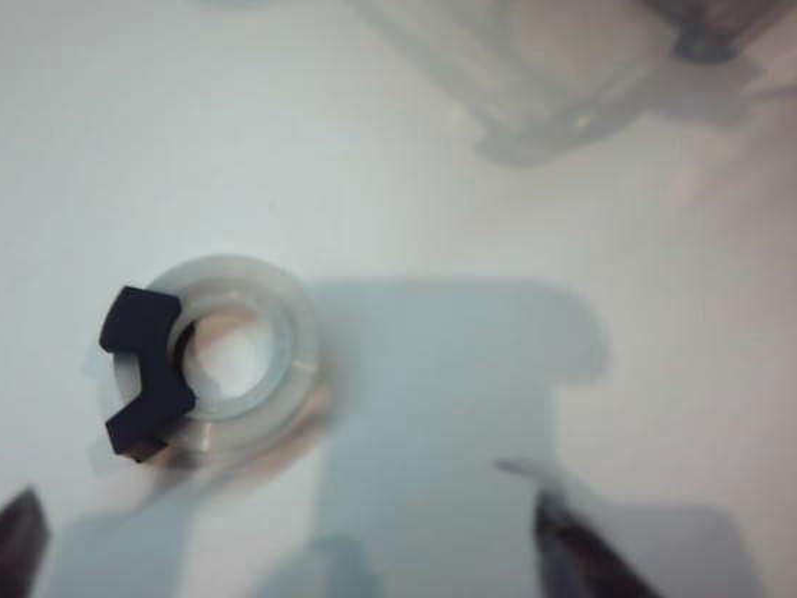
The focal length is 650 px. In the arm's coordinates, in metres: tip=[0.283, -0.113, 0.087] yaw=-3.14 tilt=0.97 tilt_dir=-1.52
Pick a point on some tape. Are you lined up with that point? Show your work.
Tape: pixel (216, 371)
Where the gripper would land, going straight down: (326, 540)
Error right in the picture ≈ -0.030 m
Error up in the picture ≈ 0.039 m
Picture right, in the arm's axes = (cos(yaw), sin(yaw)) = (cos(-3.14), sin(-3.14)) = (-1.000, -0.002)
Picture up, in the arm's axes = (-sin(yaw), cos(yaw)) = (0.002, -1.000)
Move = error right · picture right + error up · picture up = -0.030 · (-1.000, -0.002) + 0.039 · (0.002, -1.000) = (0.030, -0.039) m
Goal = tip + move = (0.283, -0.113) + (0.030, -0.039) = (0.313, -0.152) m
Length of the move = √(0.030² + (-0.039)²) = 0.049 m
Lined up (within 0.02 m)? 0.049 ≥ 0.02, so no
